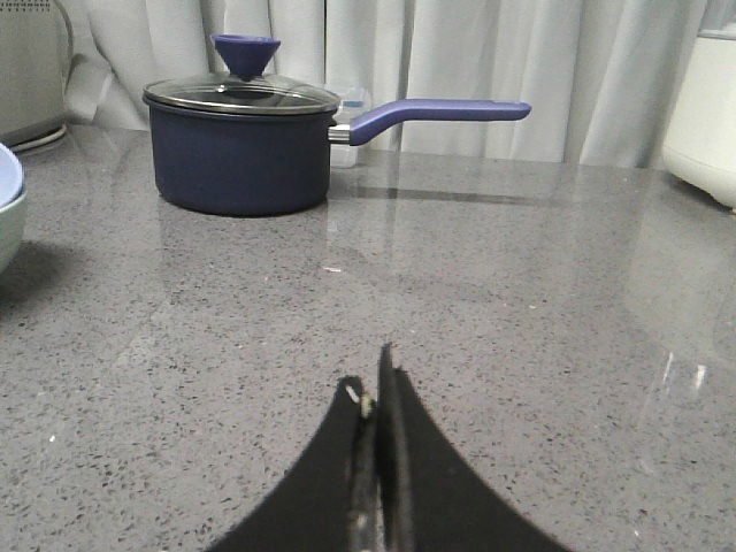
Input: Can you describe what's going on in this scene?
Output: A dark blue pot with a lid and a long handle sits towards the back of a shiny, speckled grey counter, with pale curtains behind it. Parts of some light-coloured objects show at the left and right edges. The dark tips of a gripper reach in from the bottom.
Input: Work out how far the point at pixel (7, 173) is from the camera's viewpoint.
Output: Estimated at 353 mm.
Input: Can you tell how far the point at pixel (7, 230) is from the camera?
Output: 304 mm or so.
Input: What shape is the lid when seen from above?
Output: The lid is round.
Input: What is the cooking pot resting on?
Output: The pot is resting on a speckled grey countertop.
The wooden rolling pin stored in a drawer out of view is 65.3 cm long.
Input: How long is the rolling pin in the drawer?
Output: The rolling pin is 65.3 cm long.
